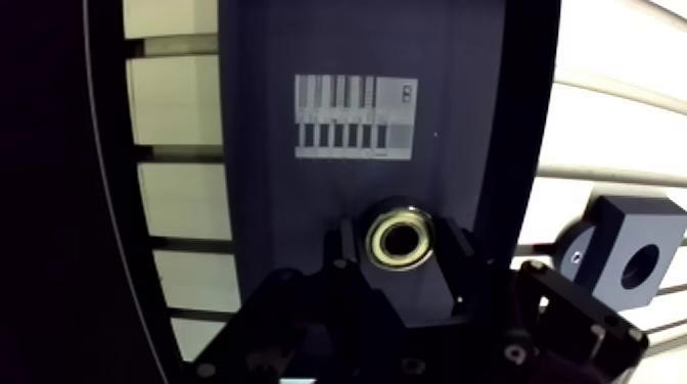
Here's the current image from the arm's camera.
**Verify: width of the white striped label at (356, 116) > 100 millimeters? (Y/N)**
N

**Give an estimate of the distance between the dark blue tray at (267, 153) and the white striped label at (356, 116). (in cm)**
approximately 4.0 centimeters

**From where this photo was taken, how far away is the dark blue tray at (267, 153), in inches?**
approximately 6.5 inches

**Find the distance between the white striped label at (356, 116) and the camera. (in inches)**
approximately 6.2 inches

